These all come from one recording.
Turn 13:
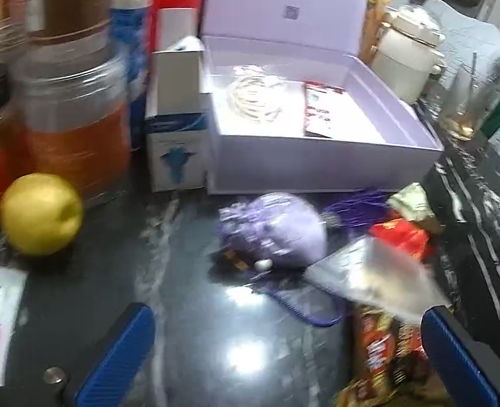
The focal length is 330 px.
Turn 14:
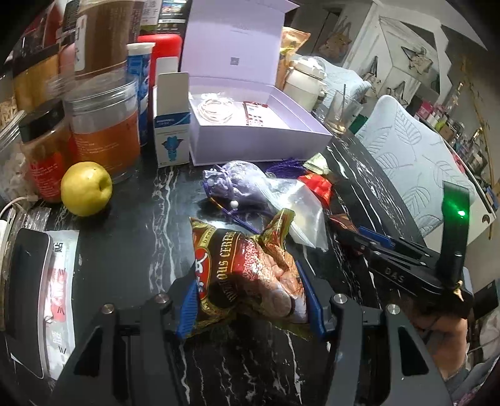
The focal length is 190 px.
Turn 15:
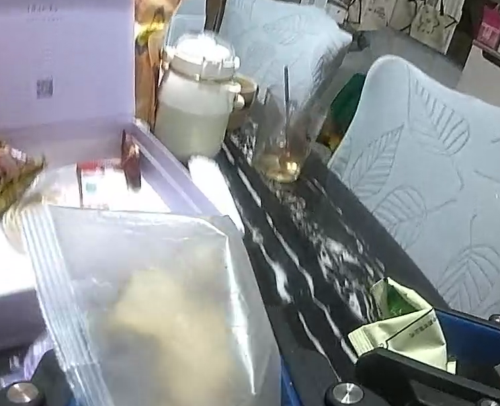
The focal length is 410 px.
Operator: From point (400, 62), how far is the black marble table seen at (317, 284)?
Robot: approximately 401 millimetres
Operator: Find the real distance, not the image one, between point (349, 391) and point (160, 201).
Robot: approximately 387 millimetres
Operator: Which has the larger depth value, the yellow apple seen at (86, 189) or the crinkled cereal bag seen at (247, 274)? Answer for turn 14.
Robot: the yellow apple
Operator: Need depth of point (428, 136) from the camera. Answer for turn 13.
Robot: approximately 298 millimetres
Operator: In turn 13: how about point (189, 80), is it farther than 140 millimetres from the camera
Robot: yes
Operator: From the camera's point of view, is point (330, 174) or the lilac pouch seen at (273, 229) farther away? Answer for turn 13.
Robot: point (330, 174)
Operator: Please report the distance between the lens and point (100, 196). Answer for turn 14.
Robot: approximately 137 millimetres
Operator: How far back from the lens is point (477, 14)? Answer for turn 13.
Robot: approximately 1407 millimetres
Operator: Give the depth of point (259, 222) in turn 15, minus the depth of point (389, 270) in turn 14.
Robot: 353 millimetres
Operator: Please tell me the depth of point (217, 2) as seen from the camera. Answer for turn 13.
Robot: approximately 348 millimetres
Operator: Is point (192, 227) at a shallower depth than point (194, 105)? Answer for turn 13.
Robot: no
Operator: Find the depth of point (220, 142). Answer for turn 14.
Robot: approximately 218 millimetres
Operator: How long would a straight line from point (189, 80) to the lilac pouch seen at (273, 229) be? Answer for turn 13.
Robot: approximately 110 millimetres
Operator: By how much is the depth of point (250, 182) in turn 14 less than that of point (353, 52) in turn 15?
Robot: 2014 millimetres
